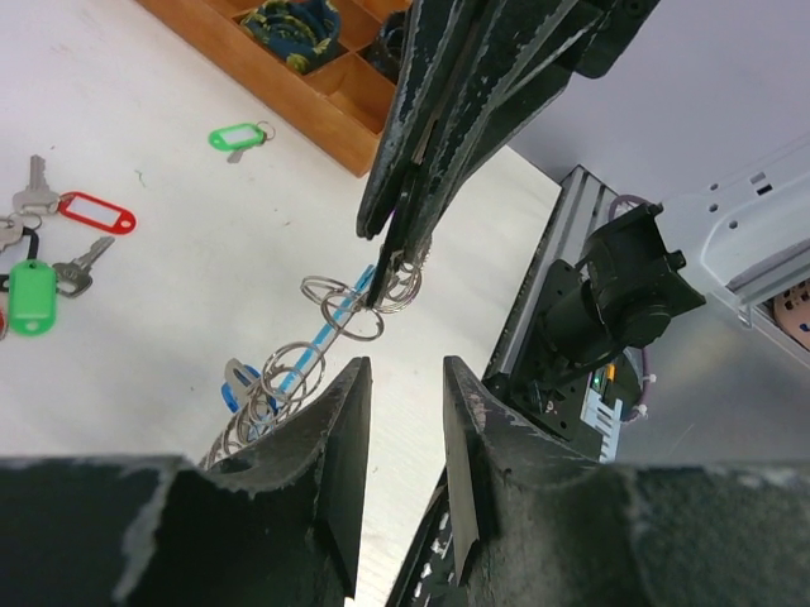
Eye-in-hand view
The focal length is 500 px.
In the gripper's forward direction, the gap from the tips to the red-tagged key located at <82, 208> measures 18.6 centimeters.
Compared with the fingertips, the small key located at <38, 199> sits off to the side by 24.4 centimeters left.
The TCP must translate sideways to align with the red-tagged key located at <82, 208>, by 22.3 centimeters left.
